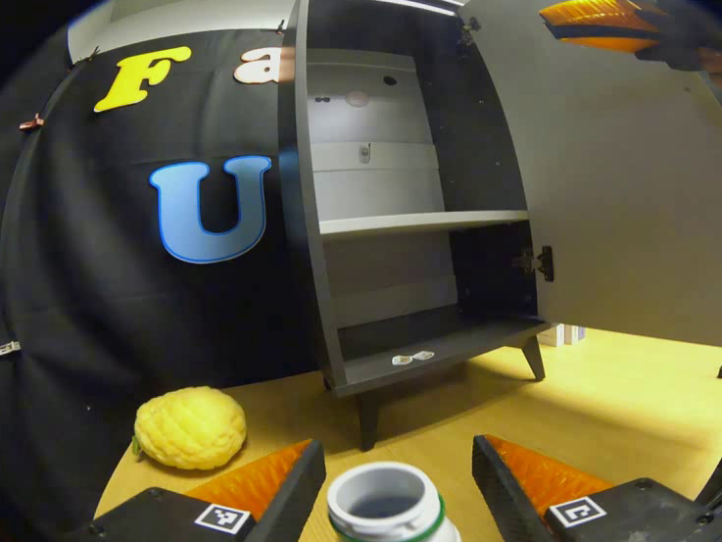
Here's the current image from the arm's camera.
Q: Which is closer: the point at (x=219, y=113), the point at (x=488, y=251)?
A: the point at (x=488, y=251)
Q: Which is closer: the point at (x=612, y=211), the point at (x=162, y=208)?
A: the point at (x=612, y=211)
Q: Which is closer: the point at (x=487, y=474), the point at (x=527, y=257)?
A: the point at (x=487, y=474)
